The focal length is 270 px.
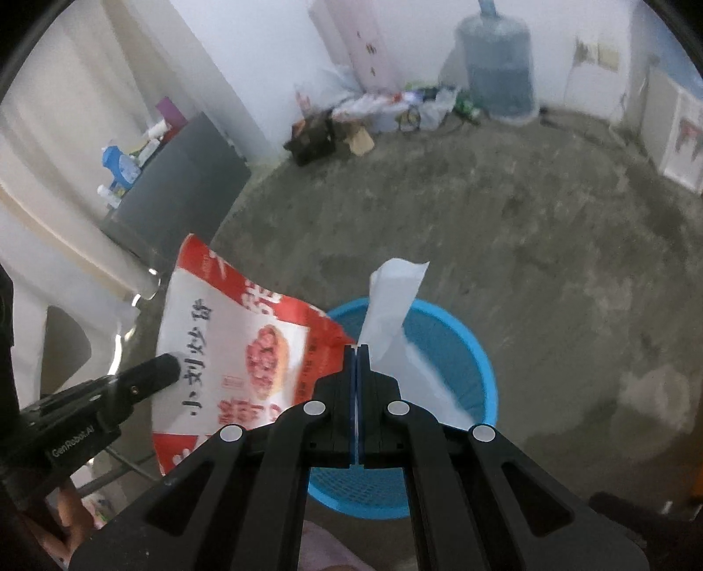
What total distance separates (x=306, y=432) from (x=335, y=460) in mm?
11

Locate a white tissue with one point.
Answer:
(390, 302)

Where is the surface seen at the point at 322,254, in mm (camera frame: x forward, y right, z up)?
(685, -102, 90)

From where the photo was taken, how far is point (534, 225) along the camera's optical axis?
1.730 feet

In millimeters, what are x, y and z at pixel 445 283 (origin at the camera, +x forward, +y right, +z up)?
(541, 170, 13)

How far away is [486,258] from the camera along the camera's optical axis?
534 millimetres

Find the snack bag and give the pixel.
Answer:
(229, 351)

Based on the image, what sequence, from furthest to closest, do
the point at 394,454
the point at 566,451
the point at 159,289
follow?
1. the point at 159,289
2. the point at 566,451
3. the point at 394,454

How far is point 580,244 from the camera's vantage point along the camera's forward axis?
46.6 cm

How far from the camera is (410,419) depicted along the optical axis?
0.234 ft

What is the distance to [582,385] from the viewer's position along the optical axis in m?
0.353

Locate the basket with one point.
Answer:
[462, 351]

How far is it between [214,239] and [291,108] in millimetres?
640

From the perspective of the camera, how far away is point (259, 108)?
2.777ft

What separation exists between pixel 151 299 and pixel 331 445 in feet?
4.022

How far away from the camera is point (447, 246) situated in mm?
578

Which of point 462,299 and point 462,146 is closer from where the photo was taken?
point 462,299

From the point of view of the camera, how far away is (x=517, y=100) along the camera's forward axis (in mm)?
647

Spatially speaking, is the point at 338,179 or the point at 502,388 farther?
the point at 338,179

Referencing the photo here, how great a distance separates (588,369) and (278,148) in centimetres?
125.7
